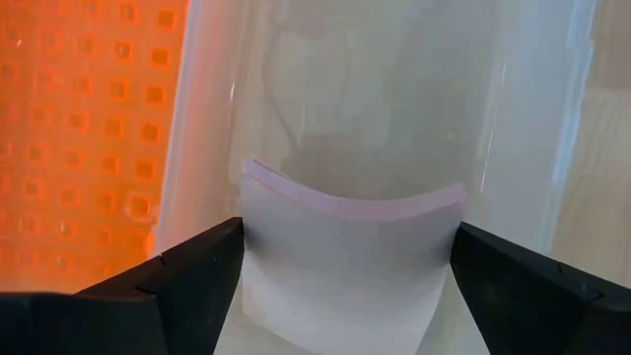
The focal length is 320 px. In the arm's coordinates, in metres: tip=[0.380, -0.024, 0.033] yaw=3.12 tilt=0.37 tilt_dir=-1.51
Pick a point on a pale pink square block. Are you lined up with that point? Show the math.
Pale pink square block: at (345, 257)
Where the gripper would land: (347, 236)
Offset right in the image ≈ -0.001 m
Offset up in the image ≈ -0.005 m
Image right, in the arm's axes = (cos(yaw), sin(yaw)) = (cos(3.12), sin(3.12)) = (-1.000, 0.022)
Image up, in the arm's axes = (-sin(yaw), cos(yaw)) = (-0.022, -1.000)
Move = offset right × image right + offset up × image up = -0.001 × (-1.000, 0.022) + (-0.005) × (-0.022, -1.000) = (0.001, 0.005) m
Target = tip + move = (0.380, -0.024) + (0.001, 0.005) = (0.381, -0.019) m
Distance to move = √(0.001² + 0.005²) = 0.005 m
Lined up (within 0.02 m)? 0.005 < 0.02, so yes
